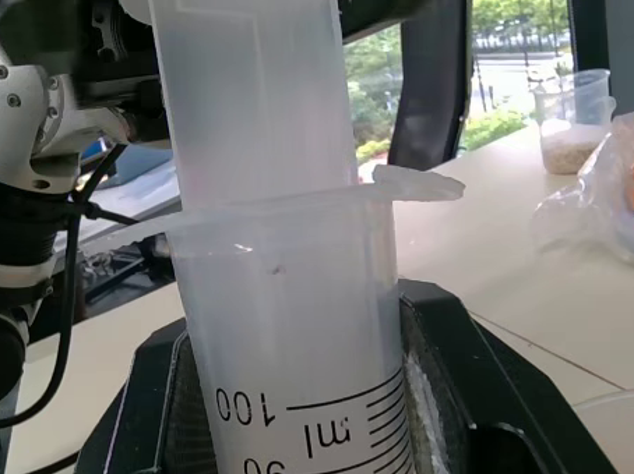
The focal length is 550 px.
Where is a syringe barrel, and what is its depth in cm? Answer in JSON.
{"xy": [247, 31], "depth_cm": 7.4}
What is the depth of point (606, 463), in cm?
6.2
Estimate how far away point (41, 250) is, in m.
0.277
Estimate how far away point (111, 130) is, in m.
0.222
